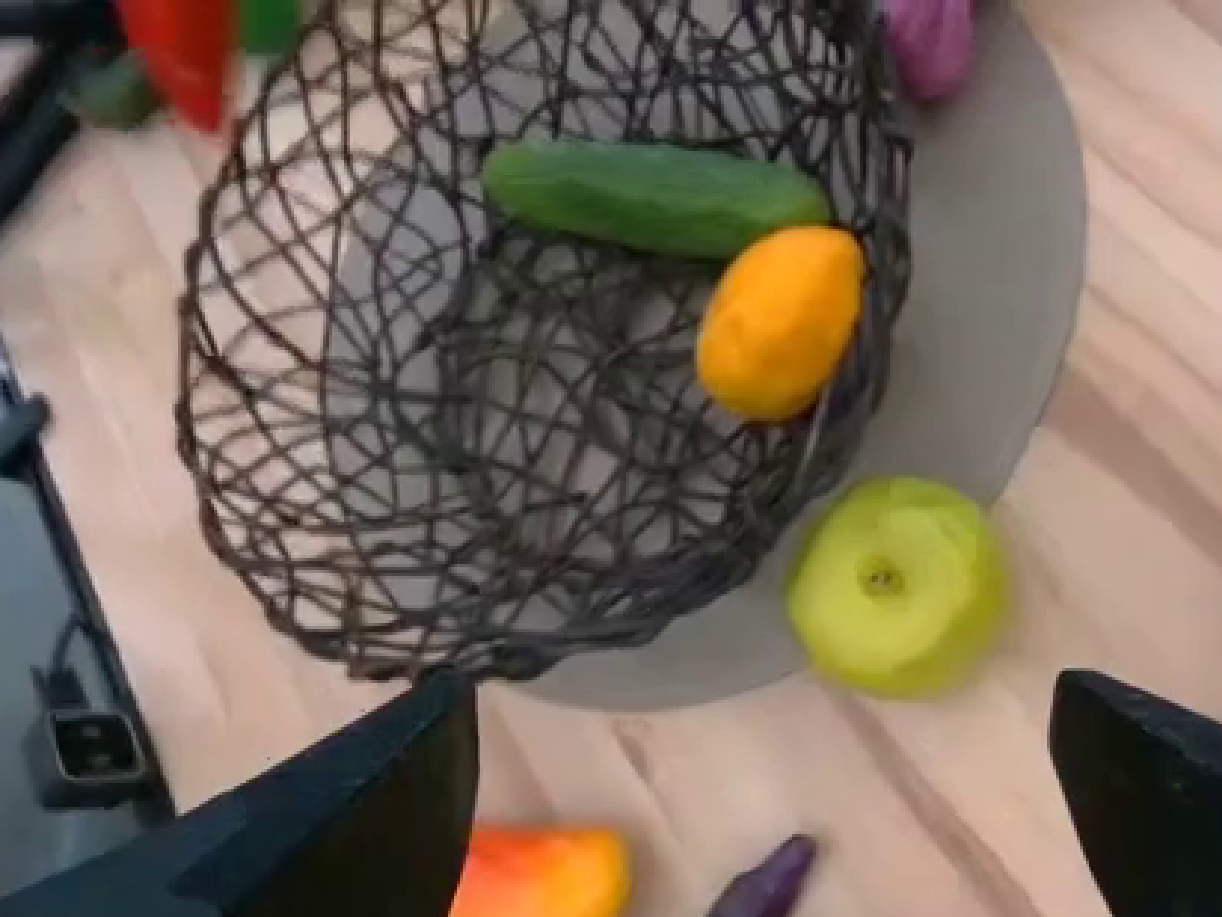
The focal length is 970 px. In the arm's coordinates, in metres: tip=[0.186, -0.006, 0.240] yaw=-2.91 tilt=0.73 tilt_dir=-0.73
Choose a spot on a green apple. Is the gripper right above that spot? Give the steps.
Green apple: at (894, 583)
Spot straight below the gripper: (1058, 747)
Offset right in the picture ≈ -0.039 m
Offset up in the picture ≈ 0.050 m
Picture right, in the arm's axes = (cos(yaw), sin(yaw)) = (cos(-2.91), sin(-2.91)) = (-0.973, -0.230)
Picture up, in the arm's axes = (-sin(yaw), cos(yaw)) = (0.230, -0.973)
Move = offset right × picture right + offset up × picture up = -0.039 × (-0.973, -0.230) + 0.050 × (0.230, -0.973) = (0.049, -0.040) m
Target = tip + move = (0.186, -0.006) + (0.049, -0.040) = (0.235, -0.046) m
Length of the move = √(0.049² + (-0.040)²) = 0.063 m
Lined up (within 0.02 m)? 0.063 ≥ 0.02, so no
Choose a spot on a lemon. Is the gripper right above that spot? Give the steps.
Lemon: at (781, 316)
Spot straight below the gripper: (1058, 747)
Offset right in the picture ≈ -0.071 m
Offset up in the picture ≈ 0.144 m
Picture right, in the arm's axes = (cos(yaw), sin(yaw)) = (cos(-2.91), sin(-2.91)) = (-0.973, -0.230)
Picture up, in the arm's axes = (-sin(yaw), cos(yaw)) = (0.230, -0.973)
Move = offset right × picture right + offset up × picture up = -0.071 × (-0.973, -0.230) + 0.144 × (0.230, -0.973) = (0.102, -0.124) m
Target = tip + move = (0.186, -0.006) + (0.102, -0.124) = (0.288, -0.130) m
Length of the move = √(0.102² + (-0.124)²) = 0.161 m
Lined up (within 0.02 m)? 0.161 ≥ 0.02, so no
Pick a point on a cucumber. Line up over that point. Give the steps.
Cucumber: at (651, 197)
Spot straight below the gripper: (1058, 747)
Offset right in the picture ≈ -0.137 m
Offset up in the picture ≈ 0.221 m
Picture right, in the arm's axes = (cos(yaw), sin(yaw)) = (cos(-2.91), sin(-2.91)) = (-0.973, -0.230)
Picture up, in the arm's axes = (-sin(yaw), cos(yaw)) = (0.230, -0.973)
Move = offset right × picture right + offset up × picture up = -0.137 × (-0.973, -0.230) + 0.221 × (0.230, -0.973) = (0.184, -0.184) m
Target = tip + move = (0.186, -0.006) + (0.184, -0.184) = (0.370, -0.190) m
Length of the move = √(0.184² + (-0.184)²) = 0.260 m
Lined up already (within 0.02 m)? 0.260 ≥ 0.02, so no
